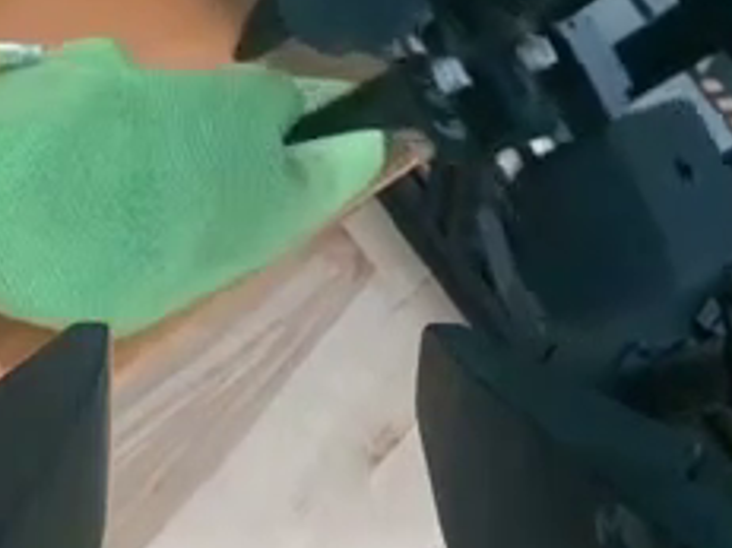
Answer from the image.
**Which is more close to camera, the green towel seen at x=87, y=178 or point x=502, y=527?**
It's point x=502, y=527.

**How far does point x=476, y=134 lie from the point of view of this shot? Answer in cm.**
Point x=476, y=134 sits about 23.9cm away.

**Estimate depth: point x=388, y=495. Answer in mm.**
Somewhere near 455mm.

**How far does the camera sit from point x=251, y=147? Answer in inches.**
Roughly 11.8in from the viewpoint.

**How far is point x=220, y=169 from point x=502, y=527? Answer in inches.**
Around 8.6in.

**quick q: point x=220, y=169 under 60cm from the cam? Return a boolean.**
True

